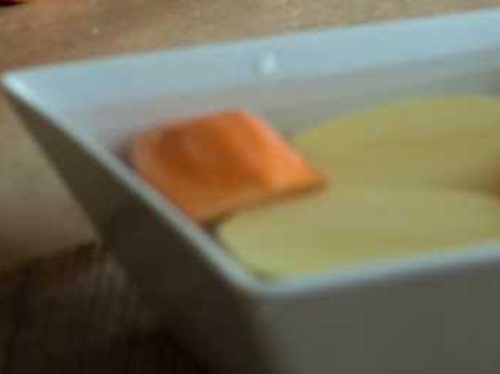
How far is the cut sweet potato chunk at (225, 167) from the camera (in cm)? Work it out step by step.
Edge pixels: (130, 144), (322, 183)
Physical span: about 4.3 cm
Span in pixels = sqrt((322 - 130)^2 + (183 - 144)^2) = 196 px
Focal length: about 3830 px
Depth = focal length * physical span / span in pixels = 3830 * 4.3 / 196 = 84.0 cm
